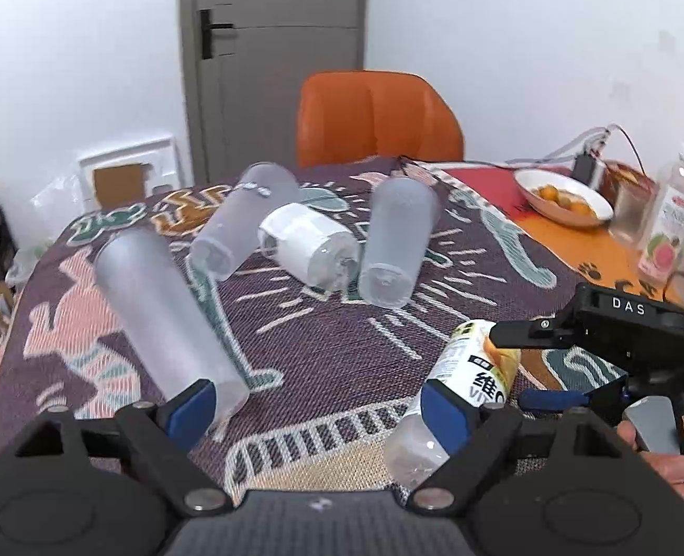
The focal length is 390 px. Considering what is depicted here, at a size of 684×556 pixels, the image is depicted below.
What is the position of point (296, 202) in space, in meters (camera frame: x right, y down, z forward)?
(-0.053, -0.090, 0.457)

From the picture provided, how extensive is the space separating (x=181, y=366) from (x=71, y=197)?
1.518 meters

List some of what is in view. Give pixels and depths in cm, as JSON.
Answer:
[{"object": "patterned woven tablecloth", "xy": [324, 362], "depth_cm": 32.0}, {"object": "frosted translucent plastic cup", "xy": [167, 320], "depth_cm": 26.9}]

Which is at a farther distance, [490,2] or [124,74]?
[124,74]

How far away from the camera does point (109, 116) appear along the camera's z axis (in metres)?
1.364

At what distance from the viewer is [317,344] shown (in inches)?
13.24

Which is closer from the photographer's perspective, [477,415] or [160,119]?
[477,415]

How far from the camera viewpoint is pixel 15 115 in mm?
1120

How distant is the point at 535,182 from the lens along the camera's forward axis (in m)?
0.668

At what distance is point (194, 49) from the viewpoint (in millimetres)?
1362

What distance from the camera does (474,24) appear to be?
104.4 centimetres

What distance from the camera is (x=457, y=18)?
1103 millimetres

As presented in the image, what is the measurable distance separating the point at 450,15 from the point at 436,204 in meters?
1.127

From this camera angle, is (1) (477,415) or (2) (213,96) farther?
(2) (213,96)

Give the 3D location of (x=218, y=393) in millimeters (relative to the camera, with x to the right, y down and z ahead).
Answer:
(-80, 75, 237)

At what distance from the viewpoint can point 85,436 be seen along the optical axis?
7.6 centimetres

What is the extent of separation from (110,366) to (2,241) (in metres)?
1.677

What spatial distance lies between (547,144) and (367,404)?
3.317 ft
